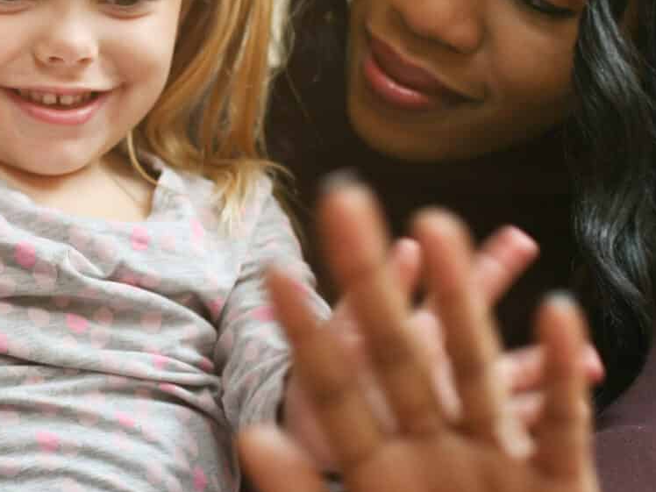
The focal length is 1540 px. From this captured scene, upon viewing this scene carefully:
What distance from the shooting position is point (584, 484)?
1.38ft

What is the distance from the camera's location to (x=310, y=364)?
42 cm

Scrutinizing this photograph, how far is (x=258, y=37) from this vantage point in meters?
0.65

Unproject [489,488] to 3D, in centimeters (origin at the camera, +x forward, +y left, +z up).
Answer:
(43, -4, -7)

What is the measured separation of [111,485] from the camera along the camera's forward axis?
2.07 ft

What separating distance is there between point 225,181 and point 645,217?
192 millimetres

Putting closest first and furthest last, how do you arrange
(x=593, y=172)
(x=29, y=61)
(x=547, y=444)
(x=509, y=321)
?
(x=547, y=444) < (x=29, y=61) < (x=593, y=172) < (x=509, y=321)

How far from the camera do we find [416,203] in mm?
820

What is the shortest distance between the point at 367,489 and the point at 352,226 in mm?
77

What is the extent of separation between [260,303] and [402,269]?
210 mm

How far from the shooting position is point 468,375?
0.42m

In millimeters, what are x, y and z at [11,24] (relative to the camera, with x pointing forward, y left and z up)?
(564, 117, 83)

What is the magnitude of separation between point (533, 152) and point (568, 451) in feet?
1.25

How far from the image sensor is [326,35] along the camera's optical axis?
0.84 meters

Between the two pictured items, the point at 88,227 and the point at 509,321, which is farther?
the point at 509,321

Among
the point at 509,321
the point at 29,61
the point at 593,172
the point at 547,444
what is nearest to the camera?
the point at 547,444

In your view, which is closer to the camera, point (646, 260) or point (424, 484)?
point (424, 484)

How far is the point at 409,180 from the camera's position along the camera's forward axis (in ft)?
2.68

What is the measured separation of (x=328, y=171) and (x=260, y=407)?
0.74ft

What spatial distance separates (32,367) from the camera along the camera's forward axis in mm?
638

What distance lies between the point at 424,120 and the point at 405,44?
0.13 ft

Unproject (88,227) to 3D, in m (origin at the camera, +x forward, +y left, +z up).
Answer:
(0.66, 0.10, 0.01)

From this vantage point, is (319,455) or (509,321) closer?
(319,455)
